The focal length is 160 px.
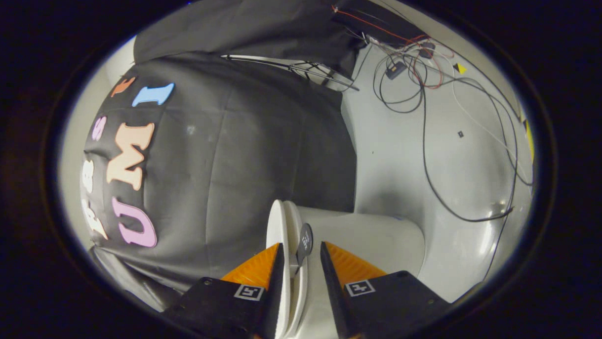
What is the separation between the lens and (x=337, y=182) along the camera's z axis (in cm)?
63.0

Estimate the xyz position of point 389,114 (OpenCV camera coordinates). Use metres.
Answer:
(0.318, -0.229, 0.480)

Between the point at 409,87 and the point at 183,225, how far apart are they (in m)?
1.030

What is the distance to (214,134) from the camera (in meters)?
0.542

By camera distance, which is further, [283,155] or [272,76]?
[272,76]

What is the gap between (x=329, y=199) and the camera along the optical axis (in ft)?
1.990

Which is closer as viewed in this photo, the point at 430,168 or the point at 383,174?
the point at 430,168

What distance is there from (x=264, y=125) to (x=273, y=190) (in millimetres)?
287

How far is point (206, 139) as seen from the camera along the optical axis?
21.02 inches

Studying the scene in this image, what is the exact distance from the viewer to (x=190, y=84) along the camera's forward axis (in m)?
0.511

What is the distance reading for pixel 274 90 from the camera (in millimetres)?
670

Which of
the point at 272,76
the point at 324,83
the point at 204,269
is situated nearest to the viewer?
the point at 204,269

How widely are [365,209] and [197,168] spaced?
660 millimetres

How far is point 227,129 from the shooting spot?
0.555 metres

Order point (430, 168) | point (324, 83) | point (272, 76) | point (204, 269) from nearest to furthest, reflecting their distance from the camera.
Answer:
1. point (430, 168)
2. point (204, 269)
3. point (272, 76)
4. point (324, 83)

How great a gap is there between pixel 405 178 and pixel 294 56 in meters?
1.064

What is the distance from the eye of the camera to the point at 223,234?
1.682 feet

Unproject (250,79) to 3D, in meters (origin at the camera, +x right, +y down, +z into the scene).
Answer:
(-0.250, -0.513, 0.637)

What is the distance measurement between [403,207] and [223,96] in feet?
2.658

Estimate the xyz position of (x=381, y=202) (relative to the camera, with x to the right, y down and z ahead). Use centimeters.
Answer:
(26.2, 12.2, 46.5)

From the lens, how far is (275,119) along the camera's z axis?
2.029 feet

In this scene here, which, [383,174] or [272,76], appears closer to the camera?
[383,174]

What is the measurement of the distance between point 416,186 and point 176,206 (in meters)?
0.841
